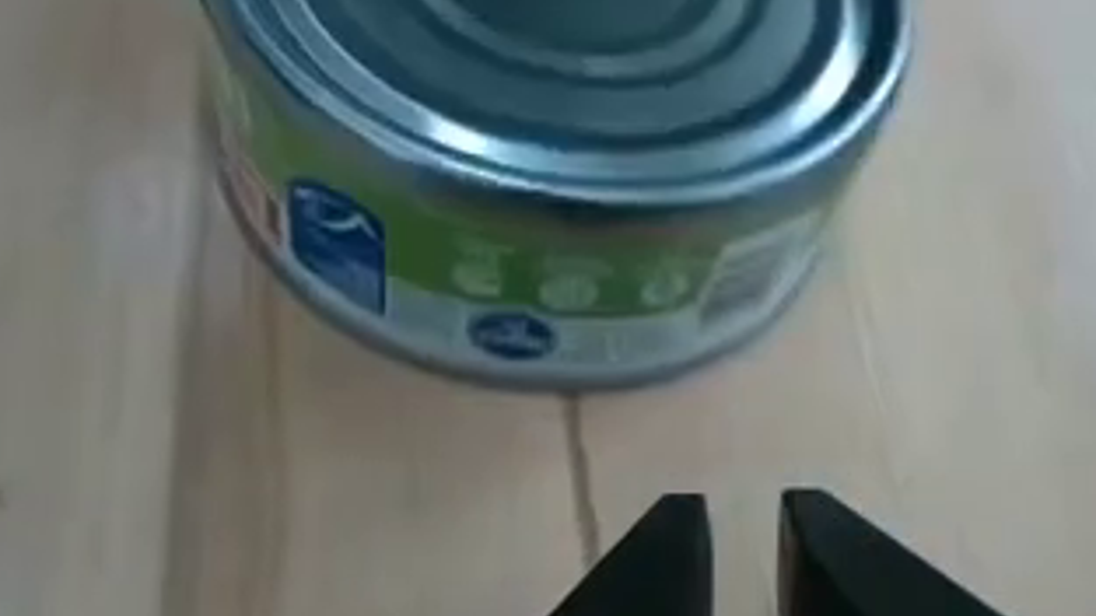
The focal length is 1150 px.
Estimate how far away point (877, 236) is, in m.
0.163
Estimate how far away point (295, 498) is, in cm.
12.4
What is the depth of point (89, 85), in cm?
14.7
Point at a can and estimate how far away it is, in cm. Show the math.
Location: (555, 71)
Endpoints: (215, 64), (905, 64)
Apparent size = 905 - 215 = 690 px
True size ≈ 7.6 cm
Depth = focal length * true size / apparent size = 1150 * 7.6 / 690 = 12.7 cm
